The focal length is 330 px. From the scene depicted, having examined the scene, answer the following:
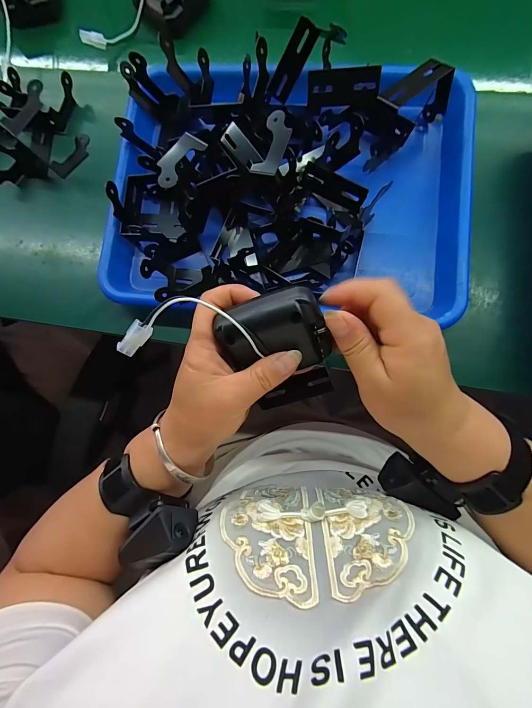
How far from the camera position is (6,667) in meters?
0.18

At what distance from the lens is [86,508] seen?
25.4 cm

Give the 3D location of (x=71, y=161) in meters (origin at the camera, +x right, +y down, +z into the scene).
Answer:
(-0.212, -0.210, 0.355)

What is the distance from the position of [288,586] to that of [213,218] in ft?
1.00

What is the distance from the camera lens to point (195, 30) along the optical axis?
0.37 m

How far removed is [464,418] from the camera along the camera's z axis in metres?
0.21

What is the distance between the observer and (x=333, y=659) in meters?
0.16

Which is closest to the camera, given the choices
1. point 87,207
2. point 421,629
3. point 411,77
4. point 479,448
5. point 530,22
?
point 421,629

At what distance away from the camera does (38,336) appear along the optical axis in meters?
0.61

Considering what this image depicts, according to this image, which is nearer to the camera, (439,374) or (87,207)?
(439,374)

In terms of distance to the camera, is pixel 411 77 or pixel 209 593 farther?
pixel 411 77

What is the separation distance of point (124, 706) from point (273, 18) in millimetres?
609

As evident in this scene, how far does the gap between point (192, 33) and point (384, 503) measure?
52.4 centimetres

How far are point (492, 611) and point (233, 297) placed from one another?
23.5 cm

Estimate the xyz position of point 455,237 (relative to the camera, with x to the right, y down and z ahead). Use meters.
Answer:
(0.166, -0.102, 0.285)

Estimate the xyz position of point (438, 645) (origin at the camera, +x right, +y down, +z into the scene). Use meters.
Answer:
(0.089, 0.150, 0.168)

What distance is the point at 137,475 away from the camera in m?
0.24

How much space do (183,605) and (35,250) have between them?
14.05 inches

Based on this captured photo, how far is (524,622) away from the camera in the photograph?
0.17 meters

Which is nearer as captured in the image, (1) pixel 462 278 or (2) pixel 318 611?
(2) pixel 318 611

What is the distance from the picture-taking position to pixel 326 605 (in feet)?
0.60

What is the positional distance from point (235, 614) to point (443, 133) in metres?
0.42

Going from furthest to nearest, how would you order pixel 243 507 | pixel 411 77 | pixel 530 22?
pixel 530 22 > pixel 411 77 > pixel 243 507
